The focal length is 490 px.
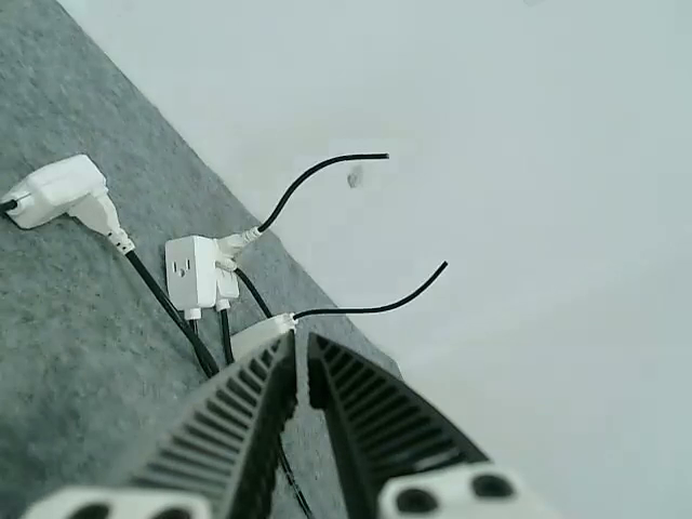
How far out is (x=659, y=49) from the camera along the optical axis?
491 mm

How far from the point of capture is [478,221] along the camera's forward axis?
24.40 inches

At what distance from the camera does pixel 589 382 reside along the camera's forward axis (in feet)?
2.253

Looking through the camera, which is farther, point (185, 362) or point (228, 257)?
point (228, 257)

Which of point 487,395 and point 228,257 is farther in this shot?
point 487,395

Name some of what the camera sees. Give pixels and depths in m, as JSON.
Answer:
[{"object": "pale wall", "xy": [486, 129], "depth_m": 0.521}]

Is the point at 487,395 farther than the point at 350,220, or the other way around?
the point at 487,395

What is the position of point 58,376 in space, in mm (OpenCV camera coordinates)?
(-135, 55, 232)

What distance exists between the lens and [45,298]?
244 mm

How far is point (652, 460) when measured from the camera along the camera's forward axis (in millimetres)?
612

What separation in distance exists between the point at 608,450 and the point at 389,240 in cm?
39.6

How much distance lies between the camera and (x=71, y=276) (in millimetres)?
266

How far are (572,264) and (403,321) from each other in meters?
0.263

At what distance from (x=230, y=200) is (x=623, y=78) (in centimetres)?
42.6

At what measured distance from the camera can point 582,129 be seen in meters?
0.546

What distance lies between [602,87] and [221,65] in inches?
15.23

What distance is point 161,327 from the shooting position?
316 mm

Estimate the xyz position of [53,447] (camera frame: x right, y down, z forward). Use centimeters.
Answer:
(-12.7, 8.2, 21.4)
